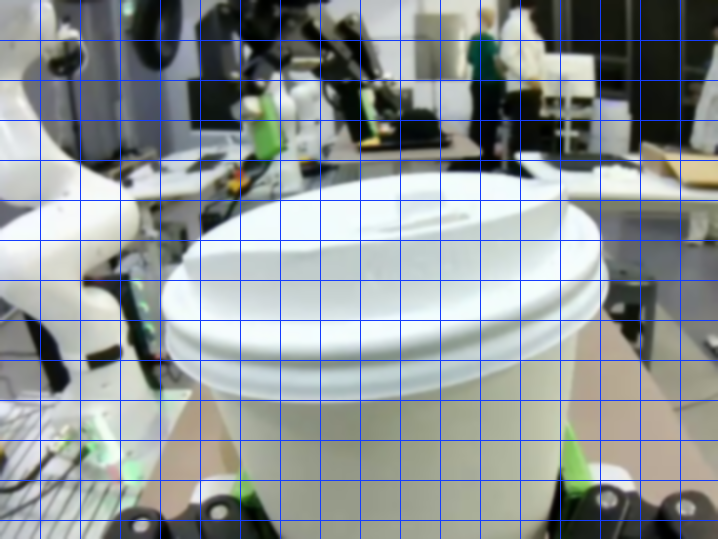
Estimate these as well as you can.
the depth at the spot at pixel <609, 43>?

570 centimeters.

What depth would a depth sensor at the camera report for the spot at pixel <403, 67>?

593 centimeters.

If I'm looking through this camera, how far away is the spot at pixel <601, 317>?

74 centimeters.

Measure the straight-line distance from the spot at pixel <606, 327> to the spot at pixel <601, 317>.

3 centimeters.

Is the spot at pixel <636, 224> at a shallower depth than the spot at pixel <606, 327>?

No.

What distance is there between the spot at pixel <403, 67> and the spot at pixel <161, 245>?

453 centimeters.

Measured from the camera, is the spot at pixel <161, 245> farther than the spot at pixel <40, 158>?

Yes.

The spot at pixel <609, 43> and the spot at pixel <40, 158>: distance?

684 centimeters.

